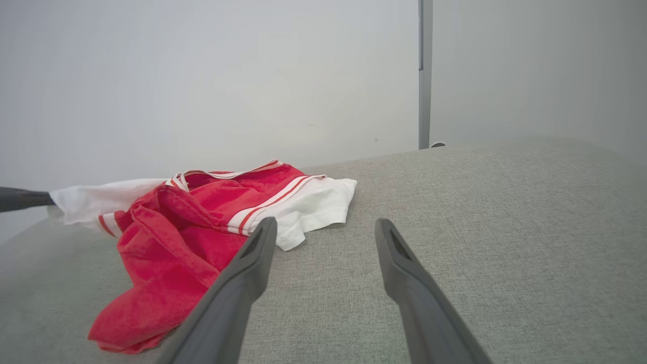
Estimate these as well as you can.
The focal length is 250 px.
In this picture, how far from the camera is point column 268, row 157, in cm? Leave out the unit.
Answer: 65.2
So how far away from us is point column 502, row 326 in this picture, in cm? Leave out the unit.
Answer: 15.8
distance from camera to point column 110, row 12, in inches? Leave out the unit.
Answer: 19.9
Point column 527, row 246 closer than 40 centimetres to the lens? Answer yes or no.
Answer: yes
